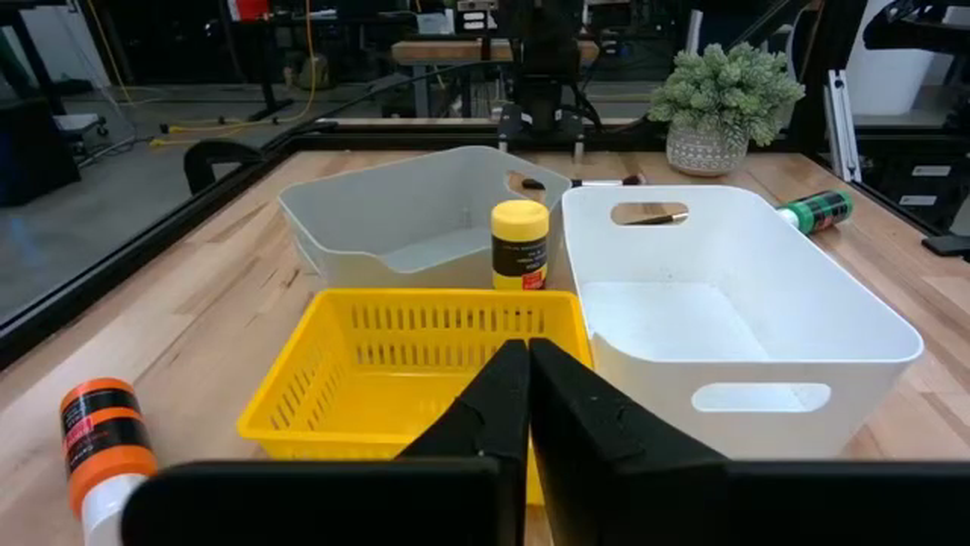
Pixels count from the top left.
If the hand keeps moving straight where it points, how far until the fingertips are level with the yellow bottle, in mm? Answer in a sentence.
The approach-axis offset between the TCP and the yellow bottle is 181 mm.
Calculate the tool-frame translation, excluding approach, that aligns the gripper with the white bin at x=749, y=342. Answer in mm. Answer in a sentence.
Aligning the claw with the white bin at x=749, y=342 in the gripper's own frame takes 166 mm right and 98 mm down.
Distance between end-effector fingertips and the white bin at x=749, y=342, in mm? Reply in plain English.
Straight-line range from the fingertips to the white bin at x=749, y=342: 277 mm.
